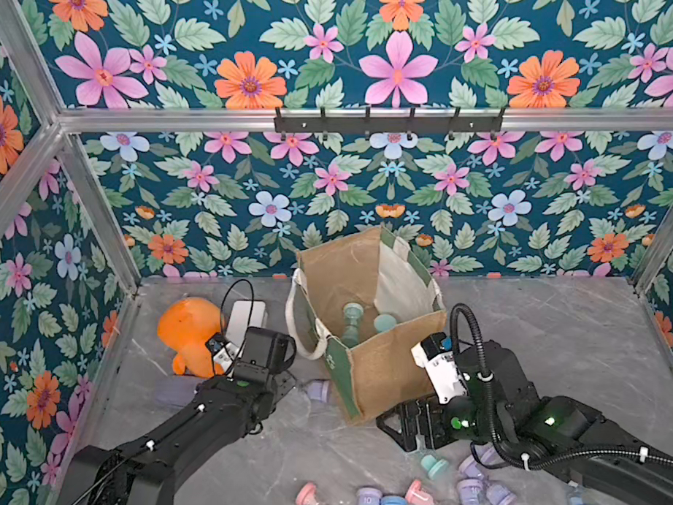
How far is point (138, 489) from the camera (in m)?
0.460
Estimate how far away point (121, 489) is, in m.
0.499
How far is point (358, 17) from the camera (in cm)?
82.9
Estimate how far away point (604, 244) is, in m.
1.198
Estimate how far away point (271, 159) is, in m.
1.031
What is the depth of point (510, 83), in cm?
92.0
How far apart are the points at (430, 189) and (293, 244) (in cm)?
32.4
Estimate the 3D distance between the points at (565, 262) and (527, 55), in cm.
50.4
